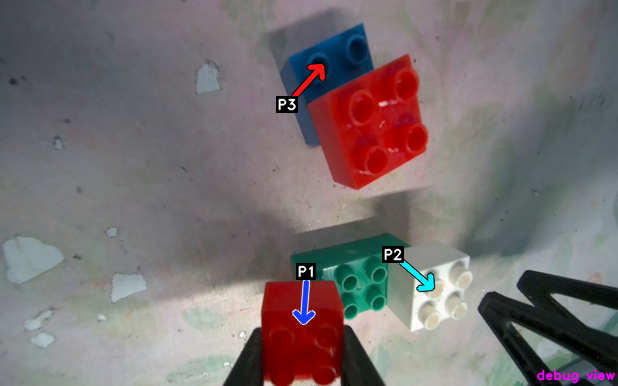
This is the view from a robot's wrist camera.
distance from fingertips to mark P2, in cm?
About 5.8 cm from mark P2.
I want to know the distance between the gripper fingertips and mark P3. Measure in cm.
9.9 cm in a straight line.
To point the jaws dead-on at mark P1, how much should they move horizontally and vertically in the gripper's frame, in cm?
It needs 0.0 cm to the right and 1.8 cm up.
